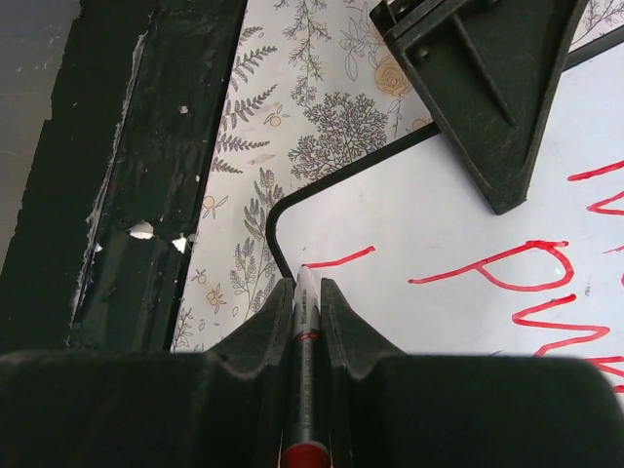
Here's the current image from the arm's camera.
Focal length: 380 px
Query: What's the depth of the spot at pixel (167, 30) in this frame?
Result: I'd say 28.1 cm.
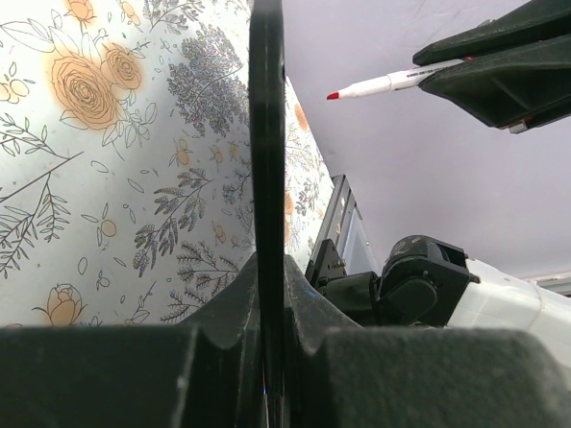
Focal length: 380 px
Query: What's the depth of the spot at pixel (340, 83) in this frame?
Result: I'd say 57.4 cm.
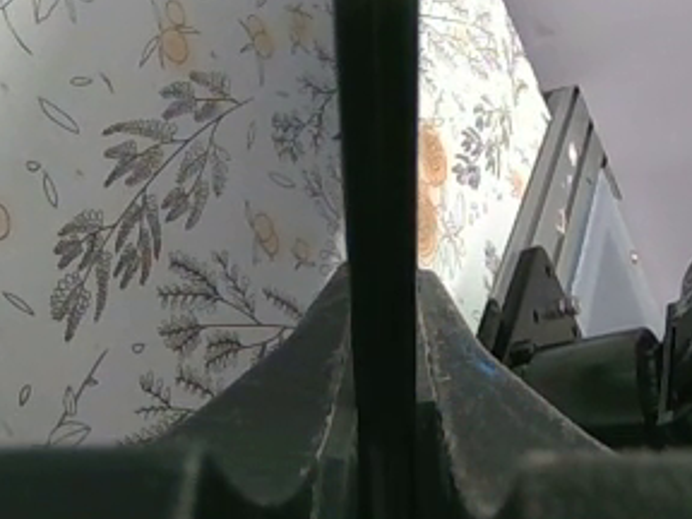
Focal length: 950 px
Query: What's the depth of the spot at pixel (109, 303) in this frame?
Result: I'd say 22.8 cm.
